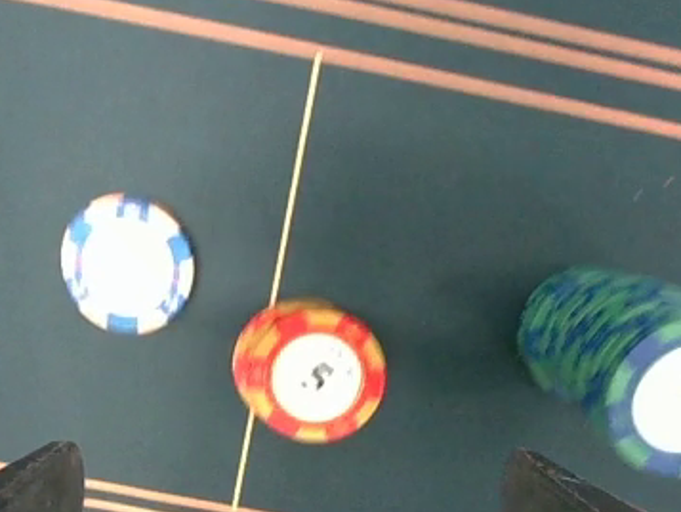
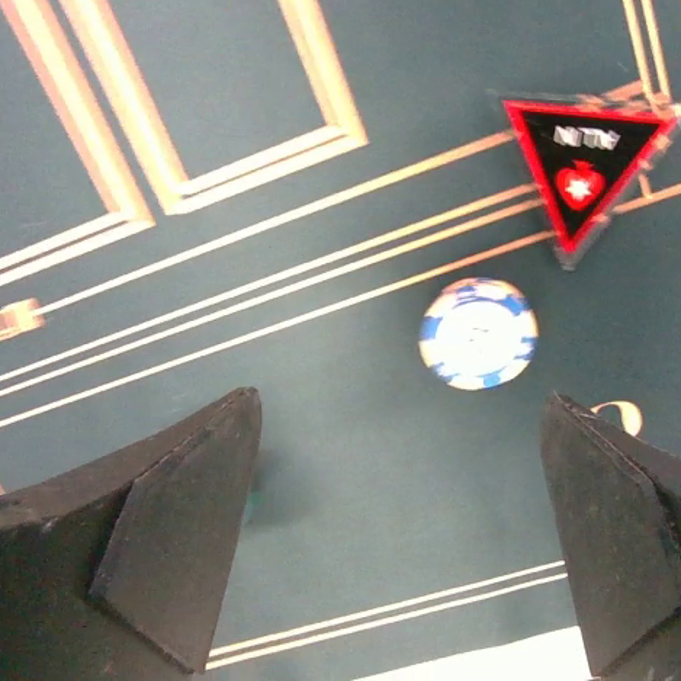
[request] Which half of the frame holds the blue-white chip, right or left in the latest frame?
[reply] right
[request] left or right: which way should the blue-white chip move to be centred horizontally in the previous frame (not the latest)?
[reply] right
